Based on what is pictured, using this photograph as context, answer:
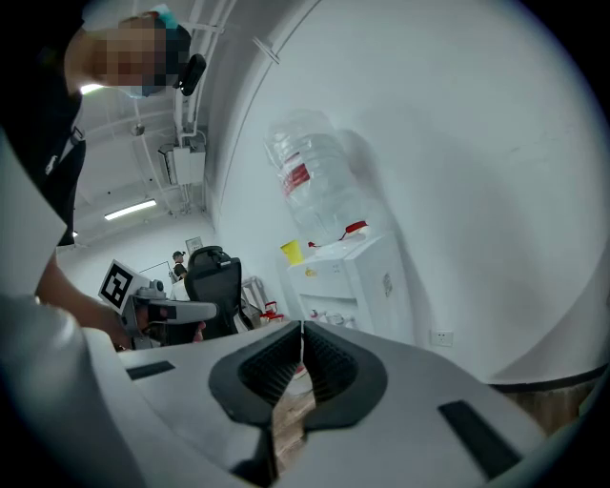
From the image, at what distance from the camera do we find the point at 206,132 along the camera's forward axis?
173.0 centimetres

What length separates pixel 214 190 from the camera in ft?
8.258

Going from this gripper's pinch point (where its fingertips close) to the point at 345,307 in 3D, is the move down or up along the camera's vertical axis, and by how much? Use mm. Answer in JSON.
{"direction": "down", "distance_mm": 114}

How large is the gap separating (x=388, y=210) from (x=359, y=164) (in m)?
0.205

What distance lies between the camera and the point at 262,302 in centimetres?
176.9

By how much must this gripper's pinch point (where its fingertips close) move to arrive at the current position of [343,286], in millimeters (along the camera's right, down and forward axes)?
(98, 34, 216)

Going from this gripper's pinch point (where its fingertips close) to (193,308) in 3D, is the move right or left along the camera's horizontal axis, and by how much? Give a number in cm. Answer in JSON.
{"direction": "left", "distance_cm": 14.6}

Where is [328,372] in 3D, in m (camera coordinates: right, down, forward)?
(0.014, 0.074, 0.070)

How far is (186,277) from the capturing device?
0.589 metres

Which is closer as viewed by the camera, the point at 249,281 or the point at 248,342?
the point at 248,342

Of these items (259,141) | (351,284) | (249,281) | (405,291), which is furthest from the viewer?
(249,281)

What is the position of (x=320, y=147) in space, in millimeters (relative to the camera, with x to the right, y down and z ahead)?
(49, -307, 380)

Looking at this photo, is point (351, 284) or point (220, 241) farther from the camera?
point (220, 241)

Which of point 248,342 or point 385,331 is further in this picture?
point 385,331

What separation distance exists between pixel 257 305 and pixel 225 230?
1.710 m

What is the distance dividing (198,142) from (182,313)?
2.816m

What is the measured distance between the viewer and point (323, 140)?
383mm

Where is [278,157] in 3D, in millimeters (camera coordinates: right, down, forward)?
(-86, -307, 432)

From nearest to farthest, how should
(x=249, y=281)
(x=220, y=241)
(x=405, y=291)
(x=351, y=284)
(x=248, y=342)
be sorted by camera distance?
(x=248, y=342)
(x=351, y=284)
(x=405, y=291)
(x=249, y=281)
(x=220, y=241)

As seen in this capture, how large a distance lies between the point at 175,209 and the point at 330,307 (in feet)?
15.681

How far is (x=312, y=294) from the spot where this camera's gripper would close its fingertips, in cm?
33.3

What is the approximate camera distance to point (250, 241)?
5.474 feet

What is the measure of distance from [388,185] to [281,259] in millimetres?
945

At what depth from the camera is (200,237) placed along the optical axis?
372.7cm

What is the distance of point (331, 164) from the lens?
38.3 cm

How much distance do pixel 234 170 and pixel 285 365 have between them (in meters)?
1.887

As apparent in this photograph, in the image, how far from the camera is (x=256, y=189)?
117.3 cm
